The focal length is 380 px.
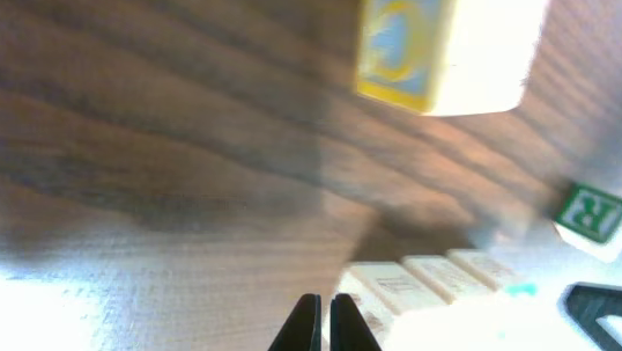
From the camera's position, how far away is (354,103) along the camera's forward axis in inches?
4.34

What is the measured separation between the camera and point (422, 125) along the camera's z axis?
0.129 m

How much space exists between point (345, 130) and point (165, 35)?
2.15 inches

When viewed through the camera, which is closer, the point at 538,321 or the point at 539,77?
the point at 539,77

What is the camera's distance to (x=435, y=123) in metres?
0.133

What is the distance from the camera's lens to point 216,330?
116mm

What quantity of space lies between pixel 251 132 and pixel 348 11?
41 mm

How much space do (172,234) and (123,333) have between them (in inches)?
1.19

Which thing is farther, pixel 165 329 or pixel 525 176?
pixel 525 176

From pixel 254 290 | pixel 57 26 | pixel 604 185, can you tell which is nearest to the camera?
pixel 57 26

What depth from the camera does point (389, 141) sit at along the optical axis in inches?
4.87

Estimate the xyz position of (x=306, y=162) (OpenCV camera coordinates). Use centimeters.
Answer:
(-0.1, -0.4, 10.9)

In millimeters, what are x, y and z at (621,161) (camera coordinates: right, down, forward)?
(214, -10, 249)

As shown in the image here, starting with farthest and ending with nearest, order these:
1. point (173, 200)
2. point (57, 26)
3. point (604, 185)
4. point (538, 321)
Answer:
point (538, 321), point (604, 185), point (173, 200), point (57, 26)

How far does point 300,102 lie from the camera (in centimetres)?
10.1

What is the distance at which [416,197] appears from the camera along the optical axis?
143mm

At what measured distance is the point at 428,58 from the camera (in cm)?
8.2

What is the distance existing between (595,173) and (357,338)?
0.242 m

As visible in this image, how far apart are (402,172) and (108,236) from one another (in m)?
0.093

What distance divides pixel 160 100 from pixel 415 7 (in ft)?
0.196

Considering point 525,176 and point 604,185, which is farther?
point 604,185

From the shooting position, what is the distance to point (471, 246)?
0.181 meters

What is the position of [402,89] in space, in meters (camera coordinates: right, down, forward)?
(0.022, -0.021, 0.091)
